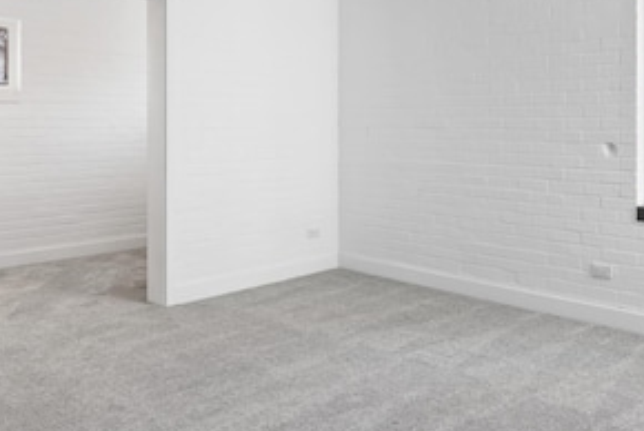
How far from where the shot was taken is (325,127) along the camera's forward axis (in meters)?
5.87

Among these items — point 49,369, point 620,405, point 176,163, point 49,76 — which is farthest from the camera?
point 49,76

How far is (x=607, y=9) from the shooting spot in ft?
12.8

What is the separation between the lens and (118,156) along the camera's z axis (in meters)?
7.06

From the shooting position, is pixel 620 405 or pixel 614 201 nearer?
pixel 620 405

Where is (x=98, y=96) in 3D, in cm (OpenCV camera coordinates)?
(-216, -121, 685)

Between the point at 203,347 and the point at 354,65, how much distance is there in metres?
2.80

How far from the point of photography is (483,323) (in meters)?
4.33

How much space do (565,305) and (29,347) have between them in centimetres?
324

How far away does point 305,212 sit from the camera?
5.79m

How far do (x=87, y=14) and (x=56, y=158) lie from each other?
142cm

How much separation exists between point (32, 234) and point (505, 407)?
4.95 m

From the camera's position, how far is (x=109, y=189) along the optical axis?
7.03 m

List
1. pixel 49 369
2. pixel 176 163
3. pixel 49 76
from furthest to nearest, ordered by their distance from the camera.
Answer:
pixel 49 76 > pixel 176 163 > pixel 49 369

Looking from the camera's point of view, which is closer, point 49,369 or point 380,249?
point 49,369

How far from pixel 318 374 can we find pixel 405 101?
100 inches

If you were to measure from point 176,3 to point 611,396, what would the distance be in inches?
149

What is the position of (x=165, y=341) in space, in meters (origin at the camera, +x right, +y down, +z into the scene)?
(-0.88, 0.70, 4.23)

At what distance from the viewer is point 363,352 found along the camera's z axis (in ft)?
12.7

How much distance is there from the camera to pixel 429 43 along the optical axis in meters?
5.07

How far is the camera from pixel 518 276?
4.65 m

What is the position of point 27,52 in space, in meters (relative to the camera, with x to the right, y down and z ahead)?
(-2.63, -1.52, 6.35)

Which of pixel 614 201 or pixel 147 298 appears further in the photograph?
pixel 147 298
